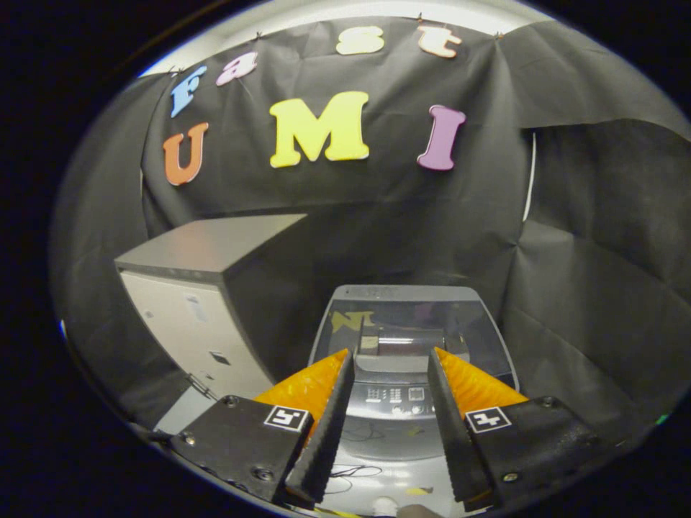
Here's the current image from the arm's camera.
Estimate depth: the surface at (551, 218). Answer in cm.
36.5
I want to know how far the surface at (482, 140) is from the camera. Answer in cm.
37.4
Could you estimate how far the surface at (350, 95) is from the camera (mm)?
377
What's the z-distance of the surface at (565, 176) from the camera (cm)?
30.4
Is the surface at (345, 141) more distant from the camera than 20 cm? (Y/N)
Y
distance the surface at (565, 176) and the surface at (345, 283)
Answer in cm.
61.8
